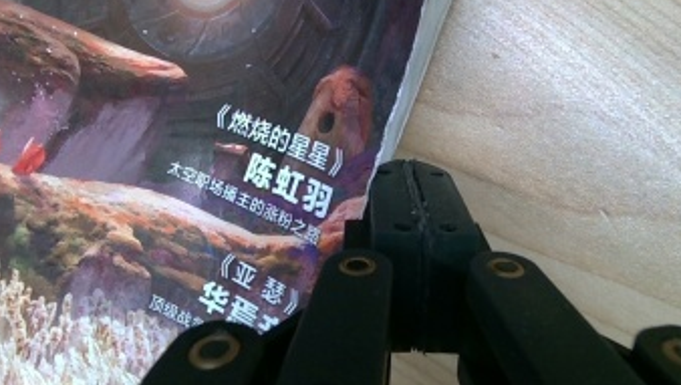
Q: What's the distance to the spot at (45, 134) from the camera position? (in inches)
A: 5.1
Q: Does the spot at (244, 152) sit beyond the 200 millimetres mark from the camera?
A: No
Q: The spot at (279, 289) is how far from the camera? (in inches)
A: 3.9
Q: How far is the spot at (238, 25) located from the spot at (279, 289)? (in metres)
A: 0.071
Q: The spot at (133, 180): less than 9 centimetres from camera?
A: No
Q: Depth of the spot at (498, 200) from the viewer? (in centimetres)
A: 10.9
